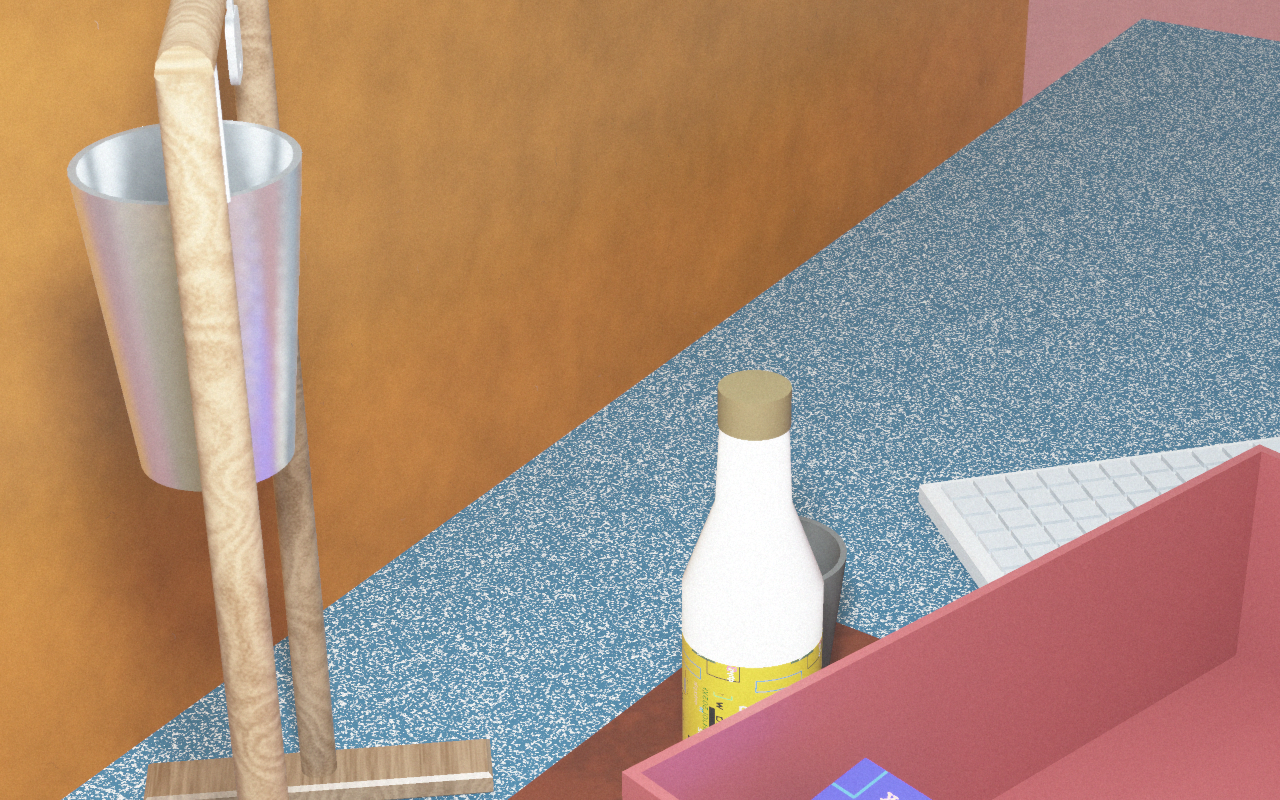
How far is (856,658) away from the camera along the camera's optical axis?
3.141 feet

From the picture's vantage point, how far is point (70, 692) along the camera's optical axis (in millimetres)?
1238

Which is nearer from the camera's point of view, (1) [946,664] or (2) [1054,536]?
(1) [946,664]

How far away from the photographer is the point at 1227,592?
3.728 feet

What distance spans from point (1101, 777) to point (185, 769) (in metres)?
0.426

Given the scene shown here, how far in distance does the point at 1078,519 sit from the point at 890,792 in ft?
1.229

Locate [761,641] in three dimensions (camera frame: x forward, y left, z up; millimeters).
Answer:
(955, -50, -100)

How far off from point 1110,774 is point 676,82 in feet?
2.322

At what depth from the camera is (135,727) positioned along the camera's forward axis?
1292 millimetres

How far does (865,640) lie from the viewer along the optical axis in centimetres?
118.6

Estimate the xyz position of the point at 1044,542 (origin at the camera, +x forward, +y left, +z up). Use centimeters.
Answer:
(123.9, -21.7, -7.6)

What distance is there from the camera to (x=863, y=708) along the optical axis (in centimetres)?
97.1

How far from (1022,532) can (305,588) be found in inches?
16.55

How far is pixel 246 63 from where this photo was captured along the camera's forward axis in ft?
2.983

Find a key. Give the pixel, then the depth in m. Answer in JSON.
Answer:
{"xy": [233, 43], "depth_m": 0.828}

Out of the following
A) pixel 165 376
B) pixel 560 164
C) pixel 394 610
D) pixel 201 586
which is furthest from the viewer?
pixel 560 164

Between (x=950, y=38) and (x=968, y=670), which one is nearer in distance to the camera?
(x=968, y=670)

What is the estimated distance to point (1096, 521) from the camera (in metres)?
1.257
